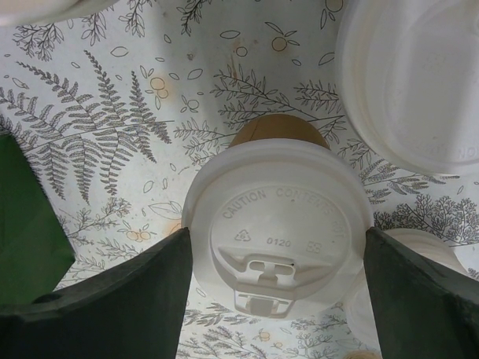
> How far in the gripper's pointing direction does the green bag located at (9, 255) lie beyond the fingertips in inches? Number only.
1
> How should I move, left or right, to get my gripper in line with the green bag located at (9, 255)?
left
